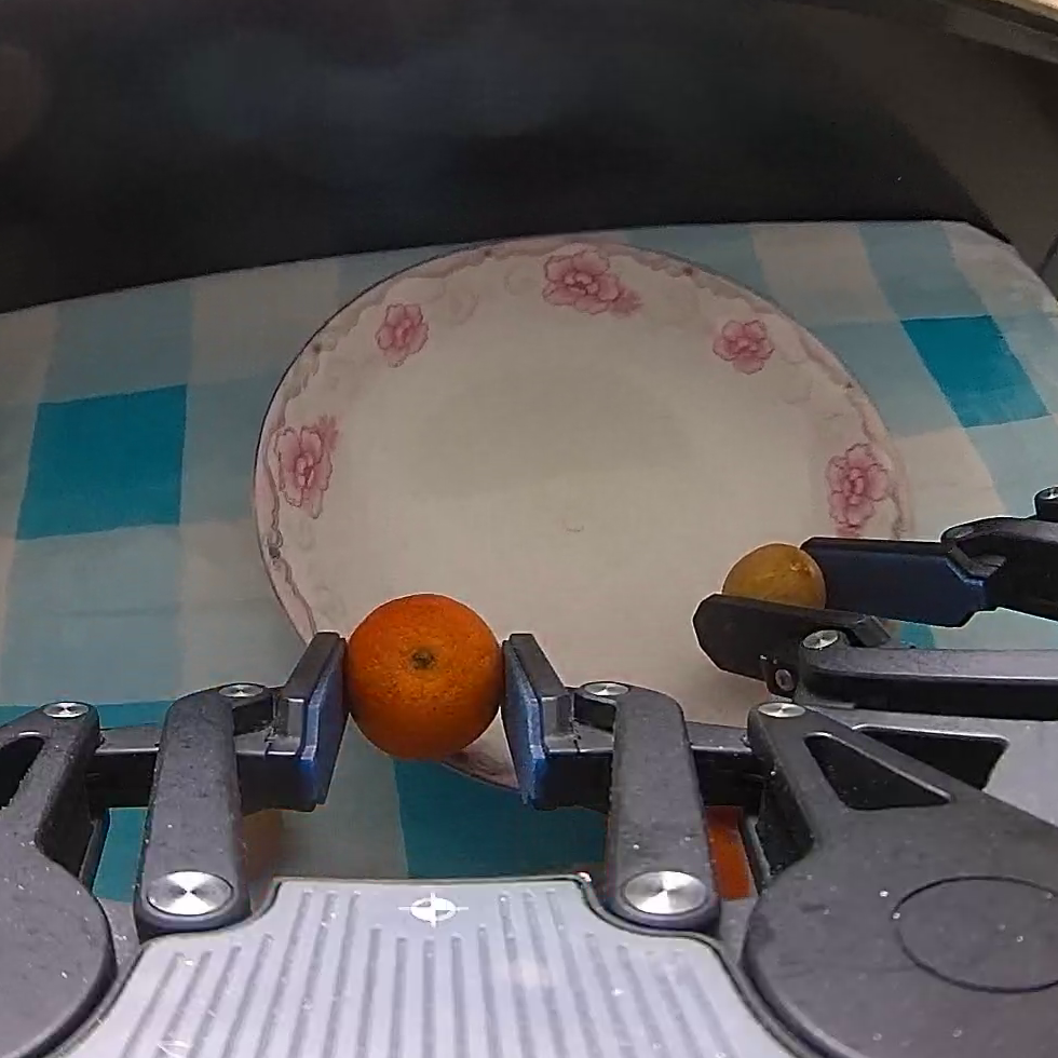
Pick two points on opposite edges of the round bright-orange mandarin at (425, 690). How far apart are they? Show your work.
Real size ≈ 3.0 cm
Endpoints: (425, 594), (425, 760)
Size in the image = 760 - 594 = 166 px
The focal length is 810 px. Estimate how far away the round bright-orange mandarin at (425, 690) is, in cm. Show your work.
Distance from the camera = focal length · real size / size in the image = 810 · 3.0 / 166 = 14.6 cm
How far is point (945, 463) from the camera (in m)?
0.25
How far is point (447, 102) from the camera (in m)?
0.25
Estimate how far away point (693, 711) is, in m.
0.19
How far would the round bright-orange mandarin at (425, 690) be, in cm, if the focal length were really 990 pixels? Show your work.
Distance from the camera = focal length · real size / size in the image = 990 · 3.0 / 166 = 17.9 cm
